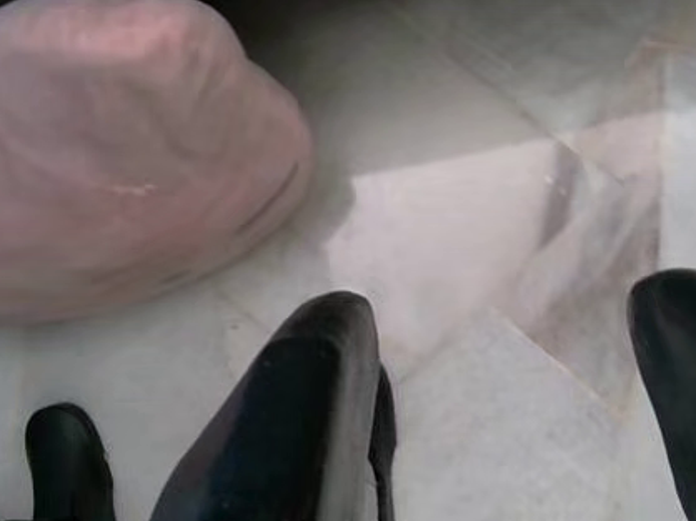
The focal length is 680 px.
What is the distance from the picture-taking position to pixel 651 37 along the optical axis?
632 mm

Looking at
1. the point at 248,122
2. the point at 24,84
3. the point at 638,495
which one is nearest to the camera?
the point at 24,84

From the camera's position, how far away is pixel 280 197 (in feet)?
1.684

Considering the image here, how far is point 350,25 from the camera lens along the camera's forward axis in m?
0.676

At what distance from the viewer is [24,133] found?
0.349 metres

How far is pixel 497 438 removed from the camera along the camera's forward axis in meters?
0.626

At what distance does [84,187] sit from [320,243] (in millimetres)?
309

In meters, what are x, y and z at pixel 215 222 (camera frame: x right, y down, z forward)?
(-0.087, -0.025, 0.447)

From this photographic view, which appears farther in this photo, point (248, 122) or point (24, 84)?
point (248, 122)

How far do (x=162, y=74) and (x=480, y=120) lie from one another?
391mm

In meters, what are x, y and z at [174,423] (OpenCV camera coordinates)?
(-0.171, 0.160, 0.670)

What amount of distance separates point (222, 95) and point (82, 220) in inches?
4.32

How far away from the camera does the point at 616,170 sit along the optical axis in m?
0.630

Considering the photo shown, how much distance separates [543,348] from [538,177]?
0.166m

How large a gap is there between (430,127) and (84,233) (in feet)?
1.186

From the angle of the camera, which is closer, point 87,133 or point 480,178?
point 87,133

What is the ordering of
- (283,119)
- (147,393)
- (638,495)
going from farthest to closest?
1. (147,393)
2. (638,495)
3. (283,119)

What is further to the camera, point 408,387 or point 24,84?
point 408,387

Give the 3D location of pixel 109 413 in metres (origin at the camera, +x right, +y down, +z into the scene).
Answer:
(-0.236, 0.151, 0.679)

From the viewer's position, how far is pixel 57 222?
1.294 ft

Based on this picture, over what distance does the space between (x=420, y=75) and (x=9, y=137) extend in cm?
41.0

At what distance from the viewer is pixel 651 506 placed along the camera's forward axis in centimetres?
60.3

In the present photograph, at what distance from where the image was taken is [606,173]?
63.1cm
